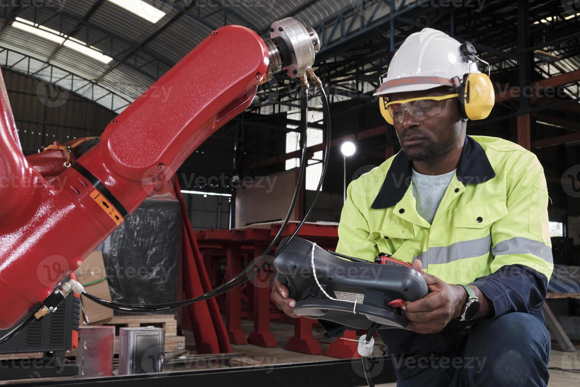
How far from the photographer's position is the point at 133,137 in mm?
1174

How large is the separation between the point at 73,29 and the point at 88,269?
13259 millimetres

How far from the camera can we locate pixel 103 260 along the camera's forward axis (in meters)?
5.11

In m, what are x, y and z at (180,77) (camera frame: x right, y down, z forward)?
(-0.26, -0.27, 1.21)

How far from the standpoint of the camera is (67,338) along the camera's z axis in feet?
10.7

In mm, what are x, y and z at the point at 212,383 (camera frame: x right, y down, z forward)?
(-496, 1207, 3260)

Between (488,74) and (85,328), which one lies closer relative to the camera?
(488,74)

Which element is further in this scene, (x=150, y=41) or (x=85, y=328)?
(x=150, y=41)

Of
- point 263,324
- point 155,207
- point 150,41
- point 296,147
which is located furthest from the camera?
point 296,147

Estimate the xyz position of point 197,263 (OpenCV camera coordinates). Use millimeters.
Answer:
(-1011, 765, 5594)

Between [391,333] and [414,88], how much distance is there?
848 mm

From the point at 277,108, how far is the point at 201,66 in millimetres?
19407

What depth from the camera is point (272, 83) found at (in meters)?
14.6

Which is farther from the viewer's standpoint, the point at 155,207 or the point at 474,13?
the point at 474,13

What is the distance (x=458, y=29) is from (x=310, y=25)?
4.94 metres

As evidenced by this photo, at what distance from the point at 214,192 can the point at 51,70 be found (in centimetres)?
788

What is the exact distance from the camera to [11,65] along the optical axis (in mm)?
19031

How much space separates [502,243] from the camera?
61.6 inches

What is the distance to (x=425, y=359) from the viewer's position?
5.72 ft

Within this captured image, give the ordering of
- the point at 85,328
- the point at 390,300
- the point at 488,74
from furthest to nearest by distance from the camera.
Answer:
the point at 85,328, the point at 488,74, the point at 390,300

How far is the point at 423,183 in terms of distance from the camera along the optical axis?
1.93 m

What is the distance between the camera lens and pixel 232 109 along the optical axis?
1.33 meters

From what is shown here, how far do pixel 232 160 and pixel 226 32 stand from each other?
21.1m
